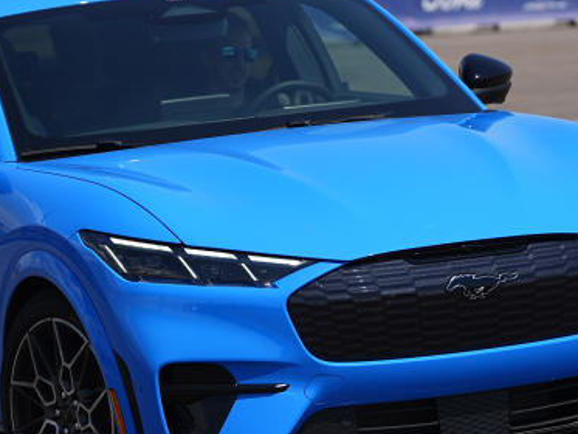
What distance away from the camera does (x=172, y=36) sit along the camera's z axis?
759cm

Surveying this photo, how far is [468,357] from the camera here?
20.2 ft

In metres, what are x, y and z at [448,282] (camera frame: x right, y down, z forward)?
(0.42, 0.17, 6.14)

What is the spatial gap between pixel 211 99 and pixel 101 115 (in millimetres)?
390

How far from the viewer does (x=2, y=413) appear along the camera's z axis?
6.87 m

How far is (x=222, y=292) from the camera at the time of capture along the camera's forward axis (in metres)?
6.09

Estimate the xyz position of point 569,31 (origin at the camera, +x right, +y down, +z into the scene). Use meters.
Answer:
(4.59, -3.04, 38.20)

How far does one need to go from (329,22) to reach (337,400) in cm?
216

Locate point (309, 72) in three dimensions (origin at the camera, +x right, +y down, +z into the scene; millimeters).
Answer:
(67, -479, 7651)

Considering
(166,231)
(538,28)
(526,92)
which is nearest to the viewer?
(166,231)

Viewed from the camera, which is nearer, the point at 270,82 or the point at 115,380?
the point at 115,380

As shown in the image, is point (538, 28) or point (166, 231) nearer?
point (166, 231)

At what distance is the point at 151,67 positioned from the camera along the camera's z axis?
24.5 ft

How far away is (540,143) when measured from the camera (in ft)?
22.8

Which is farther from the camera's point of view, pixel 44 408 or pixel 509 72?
pixel 509 72

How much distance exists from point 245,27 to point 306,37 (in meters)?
0.21

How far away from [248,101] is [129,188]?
3.60 feet

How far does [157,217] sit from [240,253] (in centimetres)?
28

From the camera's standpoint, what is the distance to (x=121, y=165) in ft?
22.1

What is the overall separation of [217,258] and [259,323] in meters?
0.22

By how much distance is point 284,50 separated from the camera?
7.69 meters

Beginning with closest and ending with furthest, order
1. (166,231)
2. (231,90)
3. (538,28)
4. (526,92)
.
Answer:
1. (166,231)
2. (231,90)
3. (526,92)
4. (538,28)

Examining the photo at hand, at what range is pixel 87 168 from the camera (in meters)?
6.74
